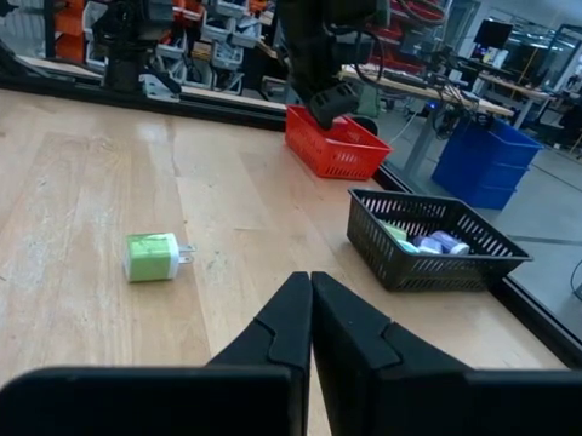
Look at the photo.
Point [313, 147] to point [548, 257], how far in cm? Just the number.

250.8

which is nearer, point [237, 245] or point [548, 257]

point [237, 245]

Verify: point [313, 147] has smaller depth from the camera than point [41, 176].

nope

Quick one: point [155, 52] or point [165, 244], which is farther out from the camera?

point [155, 52]

